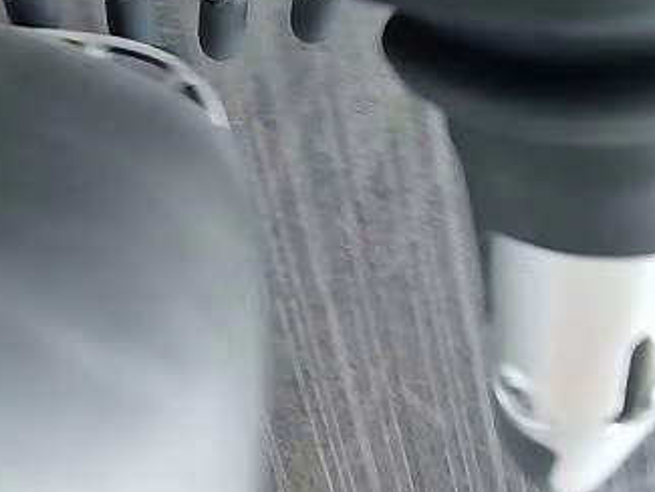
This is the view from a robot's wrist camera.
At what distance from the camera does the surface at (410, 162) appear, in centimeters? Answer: The surface at (410, 162) sits about 69.7 centimeters away.
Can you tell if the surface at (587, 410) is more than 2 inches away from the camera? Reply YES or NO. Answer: YES
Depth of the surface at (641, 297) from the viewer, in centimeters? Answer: Estimated at 7.3 centimeters.
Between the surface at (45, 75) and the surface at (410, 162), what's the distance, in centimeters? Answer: roughly 63.1 centimeters
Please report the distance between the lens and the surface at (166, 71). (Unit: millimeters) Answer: Roughly 178 millimeters.
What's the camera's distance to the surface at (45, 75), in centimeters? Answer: Approximately 8.2 centimeters.
